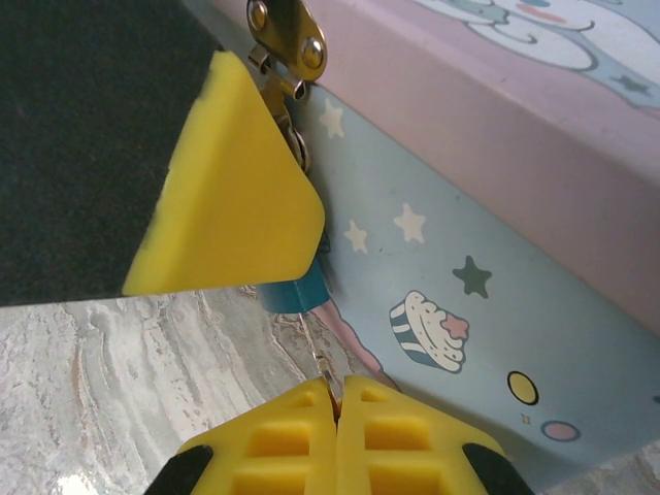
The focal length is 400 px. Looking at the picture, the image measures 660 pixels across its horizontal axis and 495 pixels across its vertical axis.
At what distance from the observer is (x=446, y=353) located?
3.19 inches

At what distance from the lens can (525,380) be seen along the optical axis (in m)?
0.07

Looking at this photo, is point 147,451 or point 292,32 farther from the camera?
point 147,451

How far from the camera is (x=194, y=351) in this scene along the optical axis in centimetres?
15.8

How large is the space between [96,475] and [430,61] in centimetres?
16.7

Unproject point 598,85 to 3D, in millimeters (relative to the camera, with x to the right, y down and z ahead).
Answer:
(35, -21, 52)

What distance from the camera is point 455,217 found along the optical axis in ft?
0.22

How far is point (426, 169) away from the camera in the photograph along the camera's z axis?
66 millimetres

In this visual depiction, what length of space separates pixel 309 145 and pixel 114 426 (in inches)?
5.19

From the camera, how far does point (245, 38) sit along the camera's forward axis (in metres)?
0.08

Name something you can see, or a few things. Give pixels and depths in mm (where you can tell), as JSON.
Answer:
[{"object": "thin key", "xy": [328, 371]}, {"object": "light-blue cartoon tin", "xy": [485, 278], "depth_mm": 66}, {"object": "metal hasp", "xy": [287, 35], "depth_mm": 73}, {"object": "teal-blue padlock", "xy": [295, 294], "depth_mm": 98}]

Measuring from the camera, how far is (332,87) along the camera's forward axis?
72 millimetres

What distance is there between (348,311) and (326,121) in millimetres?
48

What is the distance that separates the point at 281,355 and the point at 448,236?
10.3 cm

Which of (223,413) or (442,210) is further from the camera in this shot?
(223,413)

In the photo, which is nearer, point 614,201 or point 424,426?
point 614,201

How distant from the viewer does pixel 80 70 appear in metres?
0.04

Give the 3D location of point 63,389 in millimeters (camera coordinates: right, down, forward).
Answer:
(-106, 56, 157)
